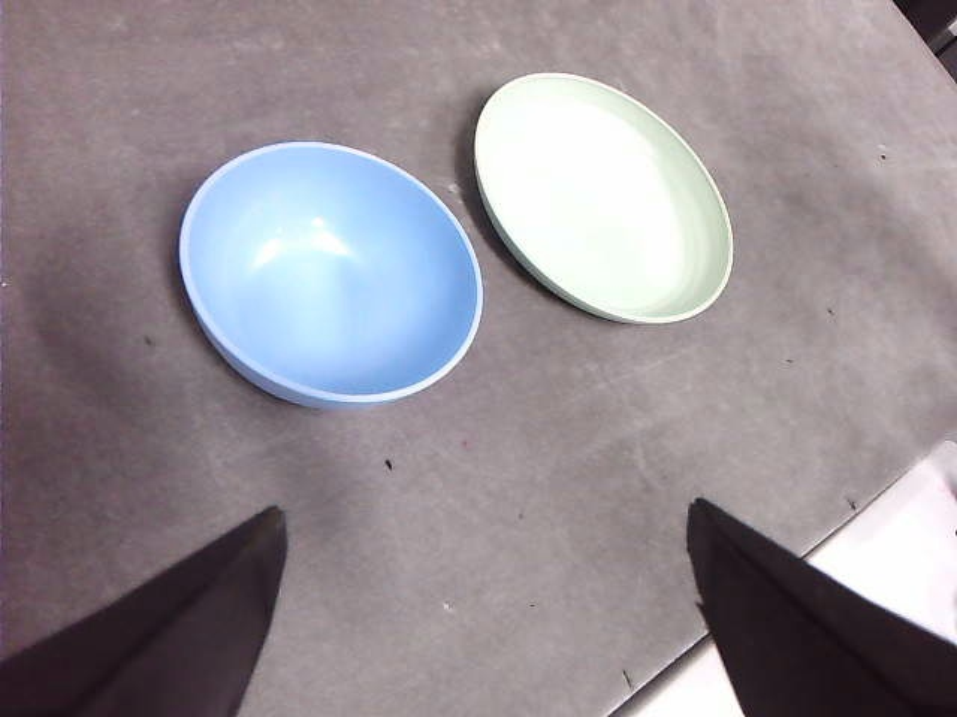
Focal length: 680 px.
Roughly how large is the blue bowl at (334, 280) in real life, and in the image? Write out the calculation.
True size ~ 13.7 cm
Opposite edges: (183, 274), (479, 274)
Size in the image = 479 - 183 = 296 px
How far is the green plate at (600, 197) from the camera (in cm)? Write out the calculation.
True size ~ 19.8 cm
Opposite edges: (494, 94), (706, 305)
Size in the image = sqrt((706 - 494)**2 + (305 - 94)**2) = 299 px
Distance = focal length * true size / size in the image = 680 * 19.8 / 299 = 45.0 cm
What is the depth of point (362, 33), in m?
0.457
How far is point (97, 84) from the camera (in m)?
0.359
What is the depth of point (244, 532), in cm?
10.9
